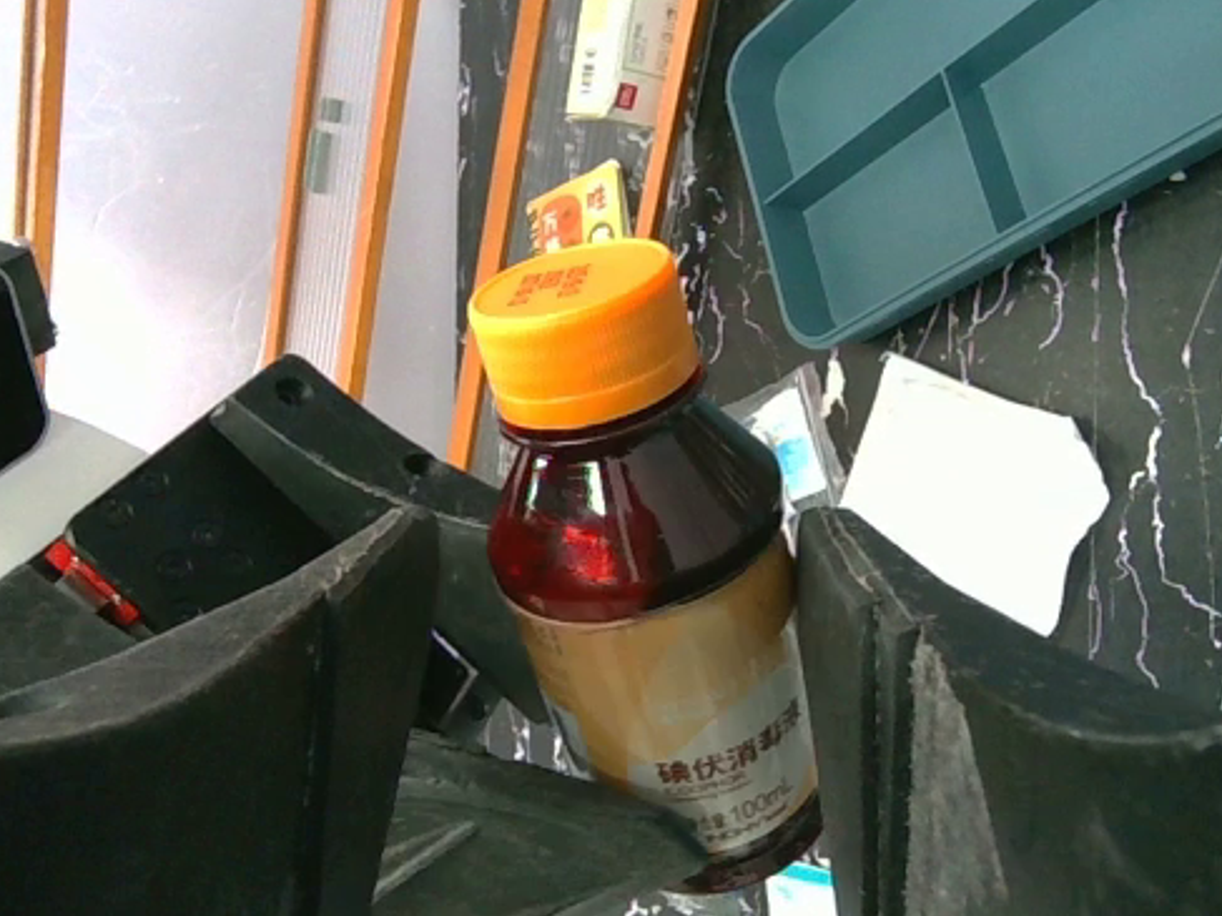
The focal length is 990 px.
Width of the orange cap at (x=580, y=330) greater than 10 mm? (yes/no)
yes
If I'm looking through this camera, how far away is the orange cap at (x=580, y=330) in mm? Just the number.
129
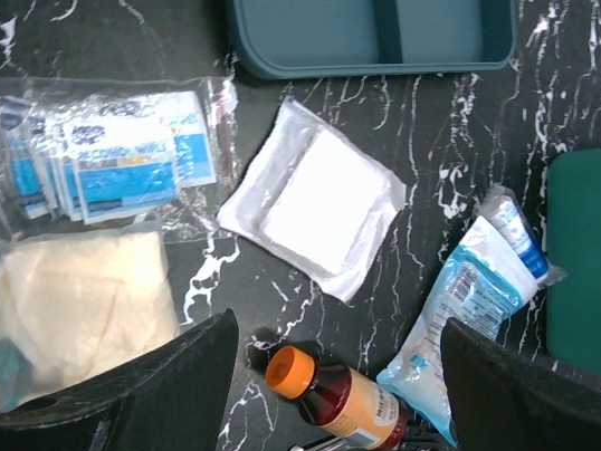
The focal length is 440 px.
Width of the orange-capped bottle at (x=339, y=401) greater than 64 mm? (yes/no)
no
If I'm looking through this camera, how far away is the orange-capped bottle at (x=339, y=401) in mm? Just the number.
267
